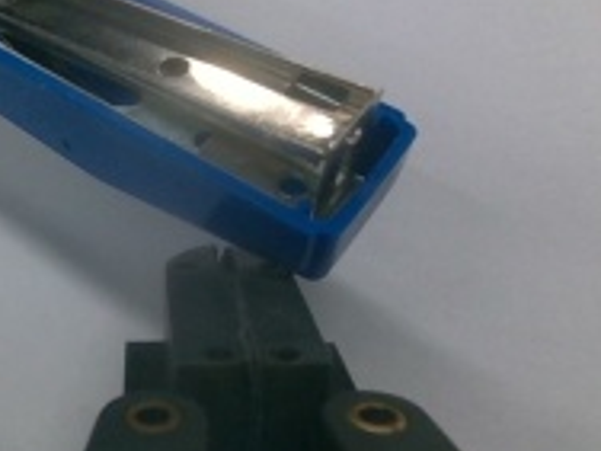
What distance separates the spot at pixel (561, 33) from the camera? No need to be exact. Reply in plain English. Answer: From the lens, the spot at pixel (561, 33) is about 0.17 m away.
Which is the more faraway one, the spot at pixel (161, 254) or the spot at pixel (282, 113)? Reply in plain English. Answer: Between the spot at pixel (161, 254) and the spot at pixel (282, 113), the one lying at greater depth is the spot at pixel (161, 254).
0.081 m: is the spot at pixel (145, 276) farther than that from the camera? Write 1 for yes and 0 for no. Answer: 1
distance from the spot at pixel (161, 254) to the spot at pixel (282, 113)? No need to be exact. Reply in plain English. Answer: The spot at pixel (161, 254) and the spot at pixel (282, 113) sit about 0.04 m from each other.
how far away is the spot at pixel (174, 94) from the camera in this shot
No need to be exact. Reply in plain English. Answer: The spot at pixel (174, 94) appears at a camera distance of 0.09 m.
Compute the depth of the spot at pixel (129, 7) in camera coordinates. No need to be exact. Reply in plain English. Answer: From where the picture was taken, the spot at pixel (129, 7) is about 0.10 m away.
